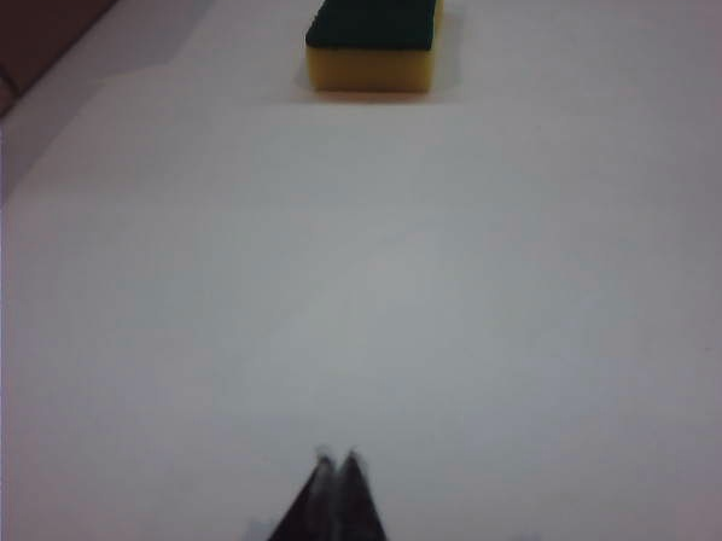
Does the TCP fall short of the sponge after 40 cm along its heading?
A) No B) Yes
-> A)
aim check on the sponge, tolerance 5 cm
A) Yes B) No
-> A)
